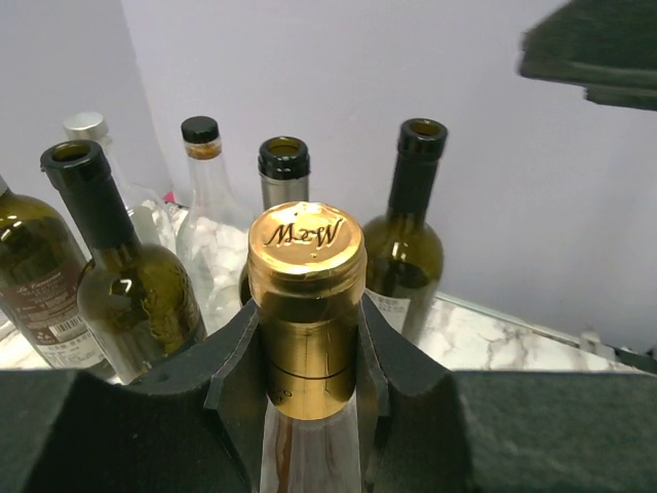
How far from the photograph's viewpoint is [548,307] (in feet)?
1.736

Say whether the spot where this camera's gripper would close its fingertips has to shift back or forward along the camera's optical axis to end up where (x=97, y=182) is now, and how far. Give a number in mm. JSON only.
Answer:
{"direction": "forward", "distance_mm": 65}

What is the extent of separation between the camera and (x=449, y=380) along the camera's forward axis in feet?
0.114

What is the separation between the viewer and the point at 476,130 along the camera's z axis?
1.384 feet

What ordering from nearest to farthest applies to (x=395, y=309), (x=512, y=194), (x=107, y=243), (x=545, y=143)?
(x=107, y=243) → (x=395, y=309) → (x=545, y=143) → (x=512, y=194)

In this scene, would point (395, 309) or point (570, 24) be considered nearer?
point (570, 24)

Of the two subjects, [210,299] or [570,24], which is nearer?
[570,24]

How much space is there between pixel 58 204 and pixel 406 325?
464mm

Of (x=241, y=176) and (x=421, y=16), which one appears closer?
(x=421, y=16)

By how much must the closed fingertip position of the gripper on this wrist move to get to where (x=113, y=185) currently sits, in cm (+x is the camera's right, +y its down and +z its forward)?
(-11.8, -5.7, 7.8)

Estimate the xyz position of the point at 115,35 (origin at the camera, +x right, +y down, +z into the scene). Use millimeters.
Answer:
(-276, -275, 507)

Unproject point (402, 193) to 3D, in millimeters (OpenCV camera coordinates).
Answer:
(46, -38, 262)

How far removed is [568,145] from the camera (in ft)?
1.293

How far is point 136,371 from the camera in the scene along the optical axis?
28.7cm

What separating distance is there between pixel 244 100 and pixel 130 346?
1.187 feet

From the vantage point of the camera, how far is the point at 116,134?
558 millimetres

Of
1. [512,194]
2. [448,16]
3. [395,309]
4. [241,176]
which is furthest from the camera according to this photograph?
[241,176]

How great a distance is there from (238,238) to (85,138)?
0.153 metres

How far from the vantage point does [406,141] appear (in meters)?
0.240

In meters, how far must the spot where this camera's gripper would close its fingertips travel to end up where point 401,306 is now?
0.164

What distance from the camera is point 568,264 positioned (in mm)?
477

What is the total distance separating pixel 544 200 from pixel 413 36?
0.224m

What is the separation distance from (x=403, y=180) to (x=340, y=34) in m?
0.245

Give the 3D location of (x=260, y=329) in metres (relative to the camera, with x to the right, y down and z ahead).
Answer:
(-0.020, 0.021, 0.110)

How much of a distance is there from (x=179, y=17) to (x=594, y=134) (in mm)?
478

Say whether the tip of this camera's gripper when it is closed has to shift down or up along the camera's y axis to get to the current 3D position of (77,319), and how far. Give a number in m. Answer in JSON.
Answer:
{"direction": "down", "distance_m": 0.043}

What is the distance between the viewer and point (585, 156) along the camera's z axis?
394 millimetres
